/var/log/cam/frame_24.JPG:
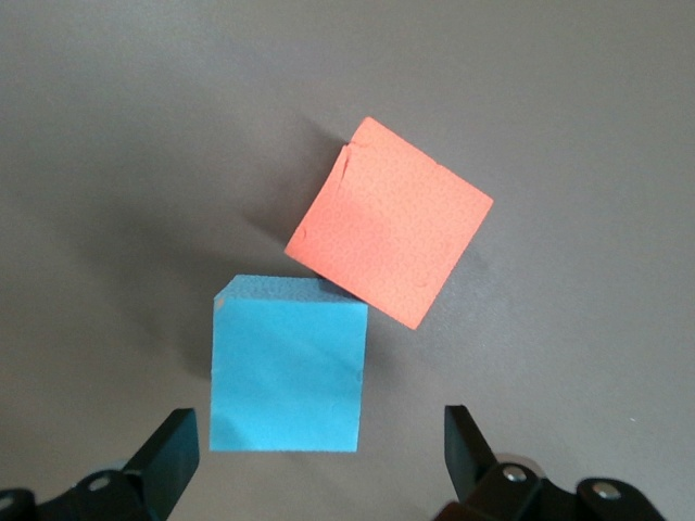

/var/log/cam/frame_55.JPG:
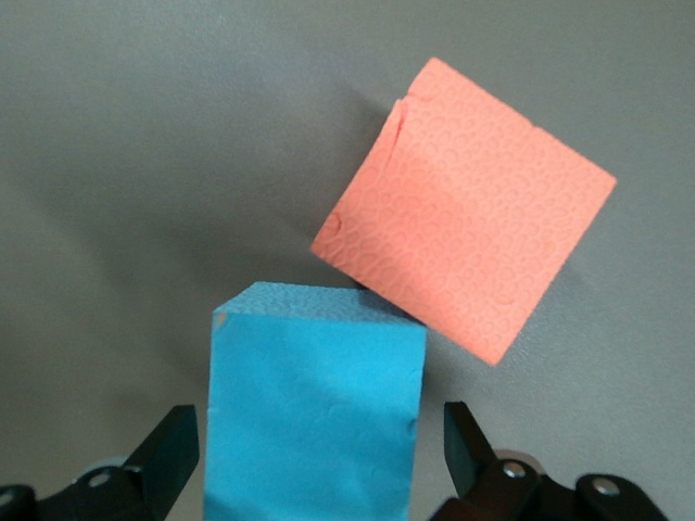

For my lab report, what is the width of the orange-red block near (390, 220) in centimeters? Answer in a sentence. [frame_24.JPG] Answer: The orange-red block near (390, 220) is approximately 5.9cm in width.
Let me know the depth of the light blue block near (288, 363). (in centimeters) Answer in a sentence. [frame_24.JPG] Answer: The light blue block near (288, 363) has a depth from the camera of 16.2cm.
